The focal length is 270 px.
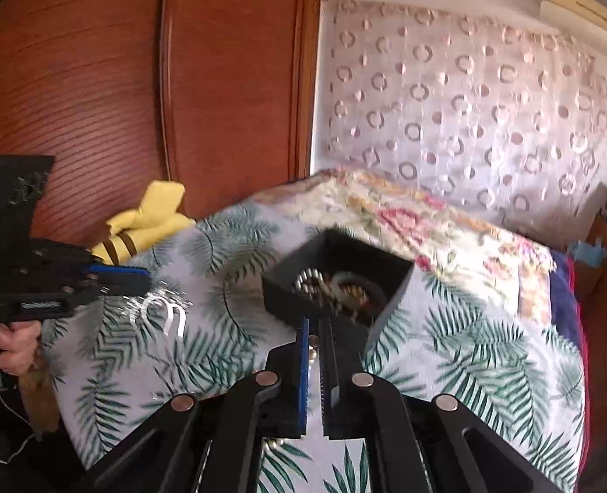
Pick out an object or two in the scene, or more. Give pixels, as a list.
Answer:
- wooden wardrobe (95, 95)

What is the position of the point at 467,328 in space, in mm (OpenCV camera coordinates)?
(206, 101, 281)

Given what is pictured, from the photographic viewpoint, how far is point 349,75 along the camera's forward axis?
6.171 feet

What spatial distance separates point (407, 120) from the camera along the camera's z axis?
1802mm

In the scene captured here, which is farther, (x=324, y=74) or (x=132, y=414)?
(x=324, y=74)

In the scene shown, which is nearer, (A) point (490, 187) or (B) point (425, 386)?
(B) point (425, 386)

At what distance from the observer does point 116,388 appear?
20.4cm

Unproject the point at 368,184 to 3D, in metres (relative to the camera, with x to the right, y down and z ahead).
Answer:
(0.348, -0.336, 1.400)

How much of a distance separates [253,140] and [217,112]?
0.25 metres

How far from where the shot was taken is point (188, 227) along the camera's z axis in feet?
1.54

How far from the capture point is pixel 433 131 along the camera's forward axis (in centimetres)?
171.7

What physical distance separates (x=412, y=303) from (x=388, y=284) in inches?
1.70

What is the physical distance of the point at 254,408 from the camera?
65 mm

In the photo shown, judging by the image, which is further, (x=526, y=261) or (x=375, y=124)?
(x=375, y=124)

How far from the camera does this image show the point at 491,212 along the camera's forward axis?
1.69m

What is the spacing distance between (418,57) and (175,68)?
5.569 feet

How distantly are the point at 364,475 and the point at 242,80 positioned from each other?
1231 mm

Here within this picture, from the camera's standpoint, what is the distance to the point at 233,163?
3.669ft
